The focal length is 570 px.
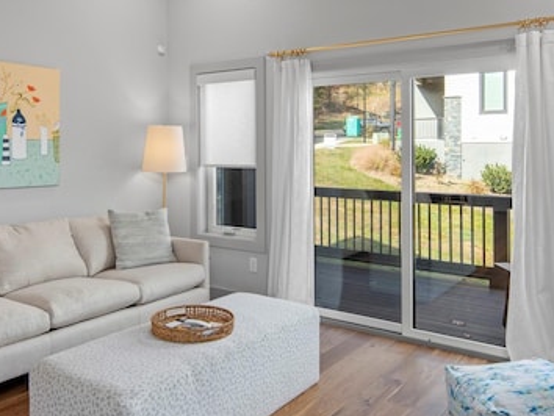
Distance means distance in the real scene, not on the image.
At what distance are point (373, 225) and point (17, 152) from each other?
8.94ft

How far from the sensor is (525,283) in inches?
147

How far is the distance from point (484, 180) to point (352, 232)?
1.05 m

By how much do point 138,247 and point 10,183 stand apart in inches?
41.8

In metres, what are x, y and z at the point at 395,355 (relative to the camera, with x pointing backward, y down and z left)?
(-3.99, 0.98, -0.77)

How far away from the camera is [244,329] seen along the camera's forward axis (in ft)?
9.56

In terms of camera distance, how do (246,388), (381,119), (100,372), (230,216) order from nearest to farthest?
(100,372) → (246,388) → (381,119) → (230,216)

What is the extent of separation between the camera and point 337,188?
181 inches

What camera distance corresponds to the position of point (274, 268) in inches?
186

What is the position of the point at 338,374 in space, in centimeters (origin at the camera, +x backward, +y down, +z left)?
(-361, 101, -36)

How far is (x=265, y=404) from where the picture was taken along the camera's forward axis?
9.66 feet

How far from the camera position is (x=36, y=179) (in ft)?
13.3

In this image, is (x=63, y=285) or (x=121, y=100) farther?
(x=121, y=100)

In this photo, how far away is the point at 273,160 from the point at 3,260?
7.28ft

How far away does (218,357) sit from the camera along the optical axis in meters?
2.59

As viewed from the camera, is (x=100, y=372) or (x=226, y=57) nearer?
(x=100, y=372)

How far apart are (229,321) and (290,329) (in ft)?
1.34

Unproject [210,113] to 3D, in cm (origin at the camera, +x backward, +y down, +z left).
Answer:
(-507, -87, 61)

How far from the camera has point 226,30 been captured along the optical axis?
4.88 meters

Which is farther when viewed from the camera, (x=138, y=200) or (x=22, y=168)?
(x=138, y=200)

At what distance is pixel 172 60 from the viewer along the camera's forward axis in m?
5.19

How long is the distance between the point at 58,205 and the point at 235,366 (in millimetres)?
2314

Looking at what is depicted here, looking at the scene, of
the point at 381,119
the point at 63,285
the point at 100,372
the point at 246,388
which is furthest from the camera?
the point at 381,119
